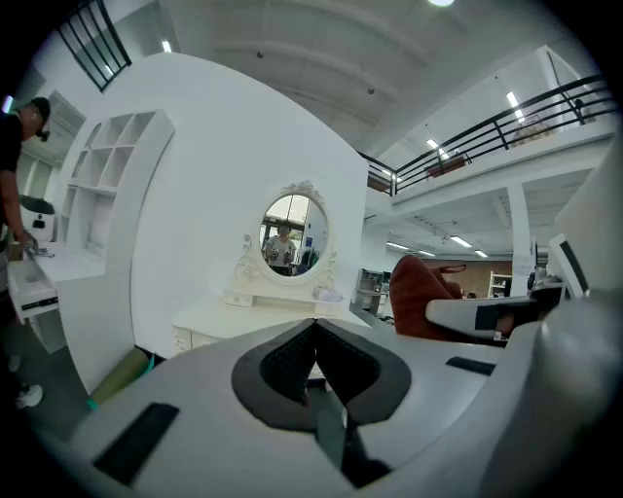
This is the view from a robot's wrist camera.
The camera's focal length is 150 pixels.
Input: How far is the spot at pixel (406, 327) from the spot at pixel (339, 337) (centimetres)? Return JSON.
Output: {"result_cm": 11.7}
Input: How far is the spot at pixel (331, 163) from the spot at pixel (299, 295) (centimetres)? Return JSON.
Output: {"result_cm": 100.5}
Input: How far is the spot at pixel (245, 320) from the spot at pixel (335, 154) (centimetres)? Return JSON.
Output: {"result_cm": 129.3}
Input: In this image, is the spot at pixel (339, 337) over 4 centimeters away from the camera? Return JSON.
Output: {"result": true}
